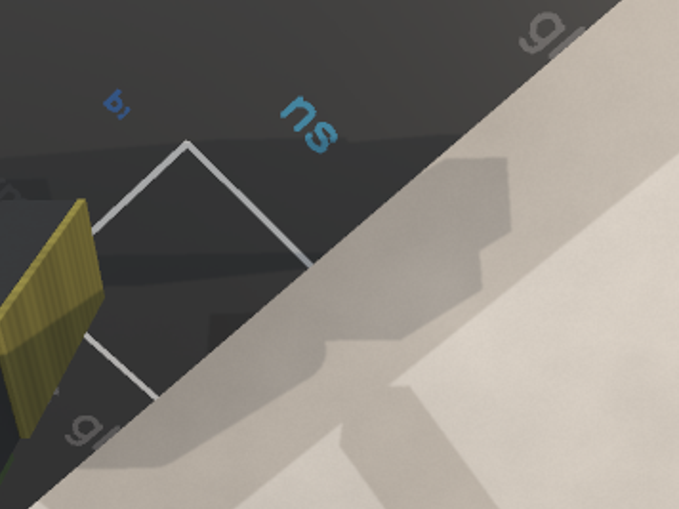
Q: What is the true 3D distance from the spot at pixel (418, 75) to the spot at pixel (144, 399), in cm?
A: 8.8 cm or so.
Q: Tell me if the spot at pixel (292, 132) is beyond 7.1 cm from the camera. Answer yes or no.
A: yes
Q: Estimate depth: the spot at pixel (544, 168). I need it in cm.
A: 18.6 cm or so.
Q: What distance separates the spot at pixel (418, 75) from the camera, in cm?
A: Estimated at 14.9 cm.
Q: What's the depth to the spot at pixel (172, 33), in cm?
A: About 14.8 cm from the camera.
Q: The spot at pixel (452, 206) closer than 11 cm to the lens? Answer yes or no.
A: no
